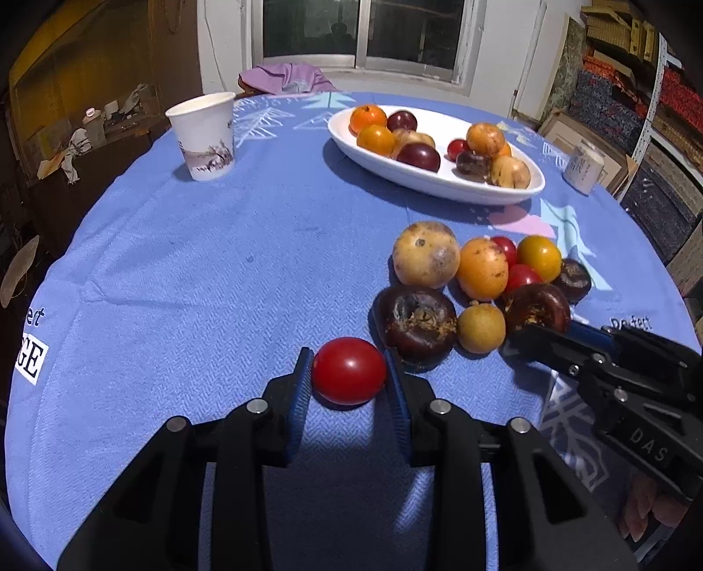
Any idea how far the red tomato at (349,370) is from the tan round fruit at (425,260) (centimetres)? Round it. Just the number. 8
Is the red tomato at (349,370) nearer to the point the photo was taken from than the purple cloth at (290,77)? yes
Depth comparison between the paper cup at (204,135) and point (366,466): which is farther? paper cup at (204,135)
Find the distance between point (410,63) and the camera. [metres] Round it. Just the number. 1.04
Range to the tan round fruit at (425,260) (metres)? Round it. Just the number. 0.14
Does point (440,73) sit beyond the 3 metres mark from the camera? no
